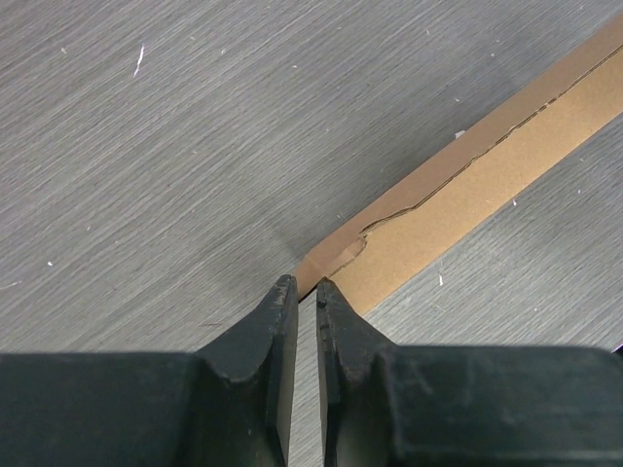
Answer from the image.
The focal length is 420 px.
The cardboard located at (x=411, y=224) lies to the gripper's right.
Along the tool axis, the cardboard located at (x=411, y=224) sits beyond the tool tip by 0.028 metres.
